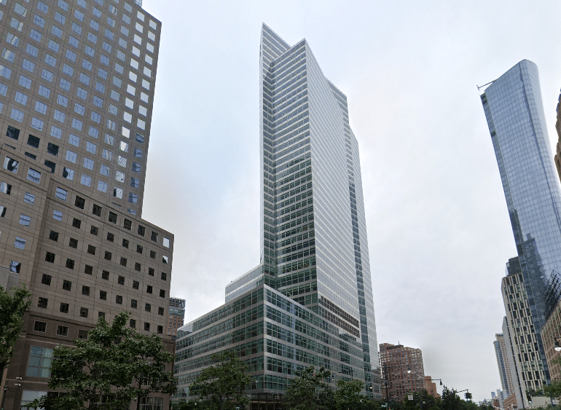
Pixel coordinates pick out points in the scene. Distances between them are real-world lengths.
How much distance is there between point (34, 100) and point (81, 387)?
5813 cm

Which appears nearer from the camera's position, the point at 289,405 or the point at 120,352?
the point at 120,352

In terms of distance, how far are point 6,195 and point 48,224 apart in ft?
26.1

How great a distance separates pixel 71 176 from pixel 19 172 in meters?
14.1

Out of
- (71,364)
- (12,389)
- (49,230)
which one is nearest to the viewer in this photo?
(71,364)

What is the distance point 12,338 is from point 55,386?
9210mm

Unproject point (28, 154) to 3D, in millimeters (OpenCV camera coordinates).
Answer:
(-41845, -8333, 74125)

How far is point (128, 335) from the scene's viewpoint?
4981 centimetres

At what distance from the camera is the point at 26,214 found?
64125mm

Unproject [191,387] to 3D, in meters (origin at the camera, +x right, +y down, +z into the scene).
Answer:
(-13.27, 27.19, 66.50)

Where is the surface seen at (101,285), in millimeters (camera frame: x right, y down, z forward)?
(-29223, 13213, 73062)

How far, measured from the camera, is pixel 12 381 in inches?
2254

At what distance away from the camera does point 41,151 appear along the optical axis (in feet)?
251

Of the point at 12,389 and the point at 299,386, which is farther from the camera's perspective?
the point at 299,386

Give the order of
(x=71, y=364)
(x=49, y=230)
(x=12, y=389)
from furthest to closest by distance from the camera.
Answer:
1. (x=49, y=230)
2. (x=12, y=389)
3. (x=71, y=364)

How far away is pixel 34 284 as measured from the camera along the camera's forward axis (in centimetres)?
6431

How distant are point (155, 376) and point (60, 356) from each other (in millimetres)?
10578

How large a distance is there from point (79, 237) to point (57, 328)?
14.6 metres

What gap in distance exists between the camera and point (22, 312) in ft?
125

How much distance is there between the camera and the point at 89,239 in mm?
73938

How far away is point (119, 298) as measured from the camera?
75375 millimetres

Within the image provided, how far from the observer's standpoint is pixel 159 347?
5175 centimetres

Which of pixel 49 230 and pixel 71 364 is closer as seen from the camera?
pixel 71 364
